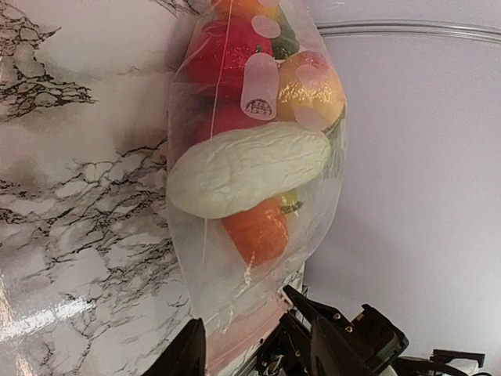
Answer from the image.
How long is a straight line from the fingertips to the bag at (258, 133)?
0.116m
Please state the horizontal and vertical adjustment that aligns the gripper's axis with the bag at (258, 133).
0.001m right, then 0.054m up
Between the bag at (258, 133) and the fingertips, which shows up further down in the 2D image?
the fingertips
